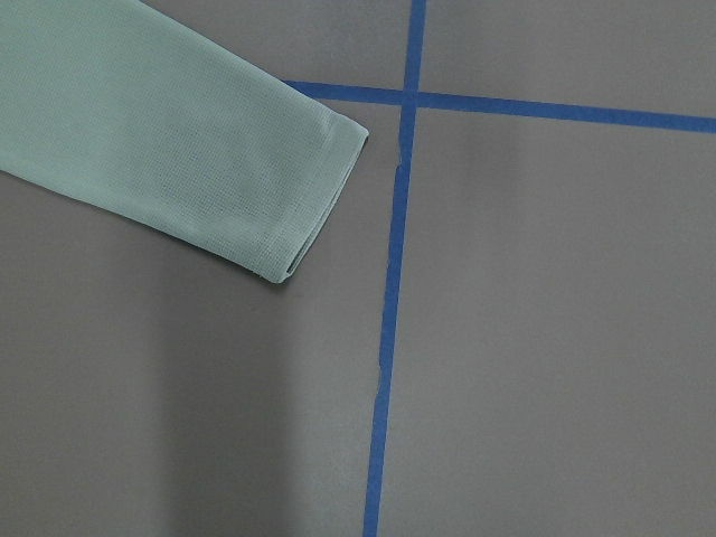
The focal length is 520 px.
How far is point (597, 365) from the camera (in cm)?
35.8
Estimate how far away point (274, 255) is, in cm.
34.3
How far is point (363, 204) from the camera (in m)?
0.352
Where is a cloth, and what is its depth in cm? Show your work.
Location: (130, 116)
Endpoints: (123, 214), (197, 34)
Apparent size = sqrt((197 - 123)**2 + (214 - 34)**2) = 195 px
Actual size ~ 13.0 cm
Distance from the camera = focal length * actual size / apparent size = 520 * 13.0 / 195 = 34.7 cm
